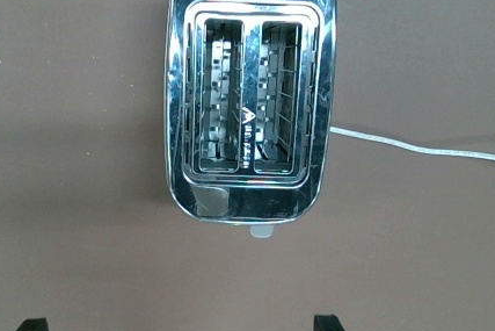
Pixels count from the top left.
What distance lies between the toaster near (252, 88) and the tips of the gripper, in mm?
282 millimetres
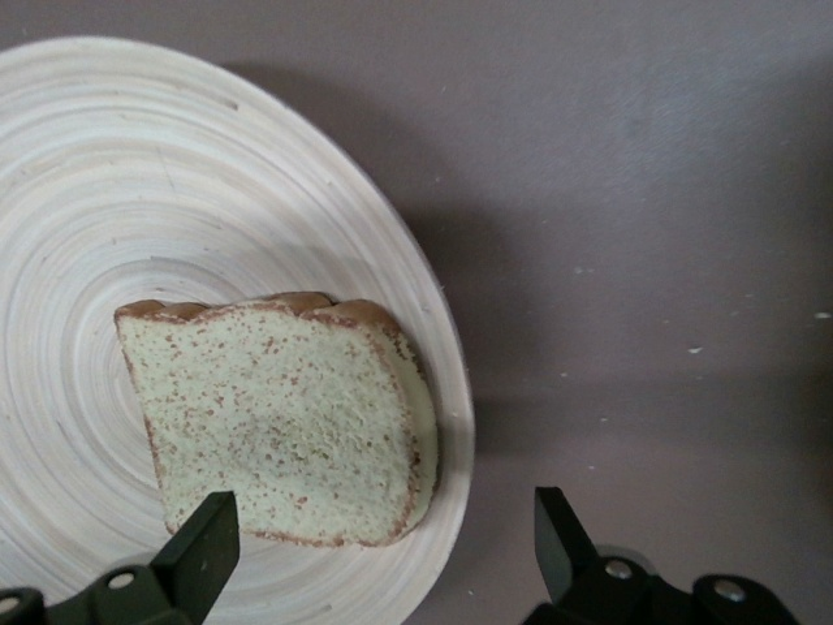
What distance lies between the plate near (132, 195) and the tips of the gripper, in mm?
170 millimetres
